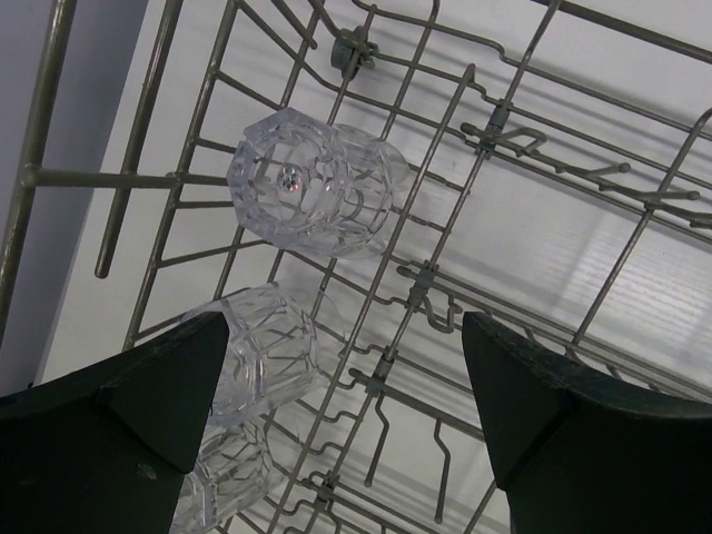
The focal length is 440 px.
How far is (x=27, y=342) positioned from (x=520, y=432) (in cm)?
49.3

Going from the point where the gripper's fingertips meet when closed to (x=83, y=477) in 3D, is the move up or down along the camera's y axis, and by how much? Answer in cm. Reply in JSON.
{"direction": "down", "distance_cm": 2.0}

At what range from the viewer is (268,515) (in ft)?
1.255

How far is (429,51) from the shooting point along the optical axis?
0.310 m

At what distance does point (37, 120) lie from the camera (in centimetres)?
10.9

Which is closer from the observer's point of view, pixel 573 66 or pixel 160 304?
pixel 573 66

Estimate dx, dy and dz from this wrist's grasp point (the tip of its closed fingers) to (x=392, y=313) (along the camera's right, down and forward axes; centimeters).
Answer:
(3.2, 1.5, 19.2)

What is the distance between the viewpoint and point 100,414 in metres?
0.080

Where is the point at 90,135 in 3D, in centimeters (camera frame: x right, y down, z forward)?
(-23.8, -12.2, 38.2)

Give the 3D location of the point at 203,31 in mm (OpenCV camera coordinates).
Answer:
(-123, -190, 340)

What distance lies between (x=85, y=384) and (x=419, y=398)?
29.0cm

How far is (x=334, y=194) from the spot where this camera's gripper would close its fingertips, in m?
0.075

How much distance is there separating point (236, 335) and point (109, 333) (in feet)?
0.778

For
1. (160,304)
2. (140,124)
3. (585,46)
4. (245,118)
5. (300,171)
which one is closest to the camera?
(140,124)

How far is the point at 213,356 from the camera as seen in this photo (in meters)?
0.140

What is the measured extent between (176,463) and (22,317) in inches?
15.95

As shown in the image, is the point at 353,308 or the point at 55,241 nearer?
the point at 353,308

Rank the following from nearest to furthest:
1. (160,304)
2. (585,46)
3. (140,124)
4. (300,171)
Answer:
(140,124) < (300,171) < (585,46) < (160,304)

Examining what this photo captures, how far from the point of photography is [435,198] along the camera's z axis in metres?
0.324

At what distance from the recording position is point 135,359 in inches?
3.91

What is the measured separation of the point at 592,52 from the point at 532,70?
0.141 feet

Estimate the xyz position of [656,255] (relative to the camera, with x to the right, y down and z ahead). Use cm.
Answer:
(20.7, -1.2, 30.0)

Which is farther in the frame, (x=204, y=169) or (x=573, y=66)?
(x=204, y=169)

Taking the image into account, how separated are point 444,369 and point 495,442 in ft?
0.735

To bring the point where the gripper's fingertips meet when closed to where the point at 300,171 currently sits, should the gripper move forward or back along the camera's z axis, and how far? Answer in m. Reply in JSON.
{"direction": "forward", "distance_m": 0.057}

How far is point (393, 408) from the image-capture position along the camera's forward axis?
351 mm

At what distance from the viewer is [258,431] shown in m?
0.299
